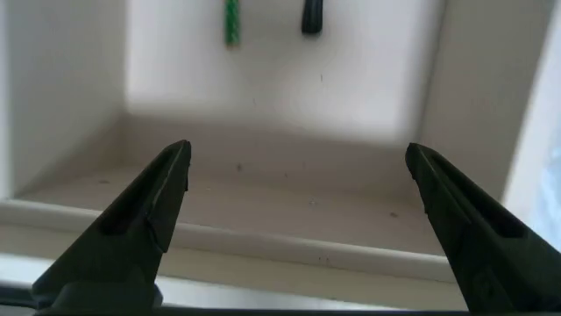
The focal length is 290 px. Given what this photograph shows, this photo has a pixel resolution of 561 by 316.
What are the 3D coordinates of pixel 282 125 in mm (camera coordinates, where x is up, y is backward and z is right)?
(37, -337, 5)

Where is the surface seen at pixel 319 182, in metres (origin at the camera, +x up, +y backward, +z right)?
(-0.029, -0.344, 0.049)

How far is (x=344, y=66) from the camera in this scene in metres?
0.327

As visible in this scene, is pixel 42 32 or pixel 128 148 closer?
pixel 42 32

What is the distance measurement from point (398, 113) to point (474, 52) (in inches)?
3.97

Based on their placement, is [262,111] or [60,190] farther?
[262,111]

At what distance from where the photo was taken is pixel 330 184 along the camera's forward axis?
1.128 ft

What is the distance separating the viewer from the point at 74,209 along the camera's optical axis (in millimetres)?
200

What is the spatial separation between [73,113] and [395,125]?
32.2 centimetres

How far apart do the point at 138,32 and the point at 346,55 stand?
0.232 meters

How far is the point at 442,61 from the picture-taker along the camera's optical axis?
0.293 m

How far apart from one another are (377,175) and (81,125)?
1.013 ft

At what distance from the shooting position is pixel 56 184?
23.6 centimetres

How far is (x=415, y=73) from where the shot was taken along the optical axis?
31.9 cm

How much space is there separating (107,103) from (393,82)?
12.05 inches

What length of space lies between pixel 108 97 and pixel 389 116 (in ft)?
0.993

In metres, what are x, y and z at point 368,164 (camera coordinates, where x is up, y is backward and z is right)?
(-0.008, -0.337, 0.105)

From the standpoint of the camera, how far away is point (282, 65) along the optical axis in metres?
0.329

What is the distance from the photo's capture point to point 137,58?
319 millimetres

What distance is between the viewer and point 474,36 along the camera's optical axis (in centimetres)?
24.1

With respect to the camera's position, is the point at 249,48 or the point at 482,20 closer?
the point at 482,20
